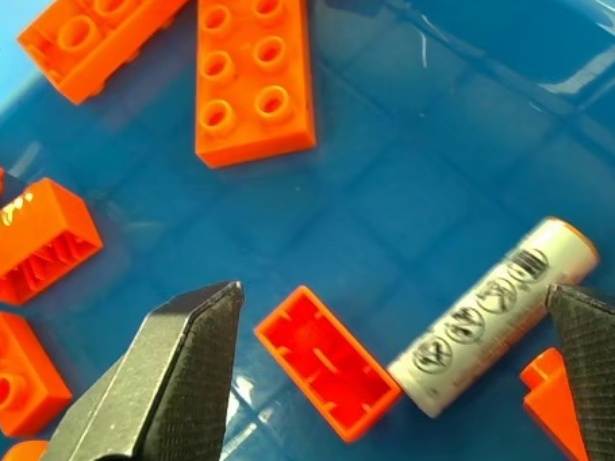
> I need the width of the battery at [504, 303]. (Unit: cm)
1.4 cm
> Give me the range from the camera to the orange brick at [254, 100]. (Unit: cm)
14.3 cm
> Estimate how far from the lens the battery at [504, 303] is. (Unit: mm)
110 mm
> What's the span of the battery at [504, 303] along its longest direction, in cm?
4.9 cm
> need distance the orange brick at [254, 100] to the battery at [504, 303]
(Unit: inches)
3.3 in
